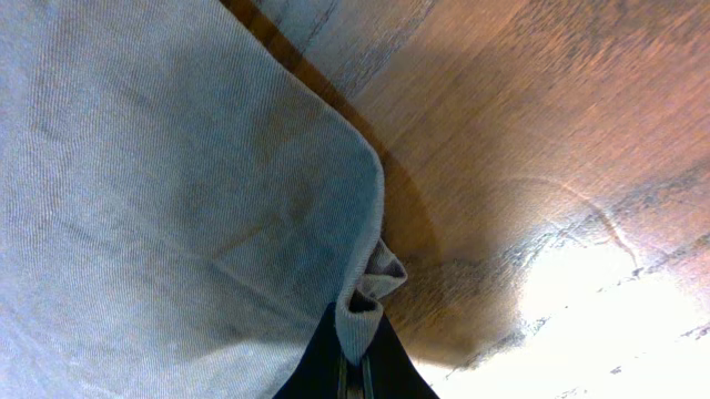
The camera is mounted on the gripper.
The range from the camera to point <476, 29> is 7.5 cm.
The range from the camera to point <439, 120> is 8.1 cm.
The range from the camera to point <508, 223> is 8.2 cm.
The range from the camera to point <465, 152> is 8.1 cm.
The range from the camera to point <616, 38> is 7.0 cm.
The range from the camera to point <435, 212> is 8.6 cm.
